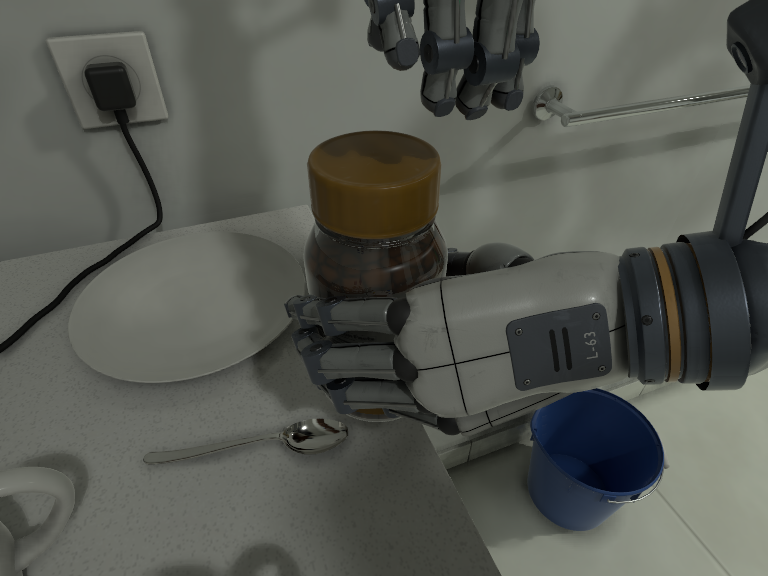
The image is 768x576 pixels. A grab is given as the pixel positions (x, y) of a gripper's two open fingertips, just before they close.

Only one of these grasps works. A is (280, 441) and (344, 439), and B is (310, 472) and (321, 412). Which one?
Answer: B

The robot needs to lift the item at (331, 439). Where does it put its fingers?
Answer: [[259, 464], [265, 428]]

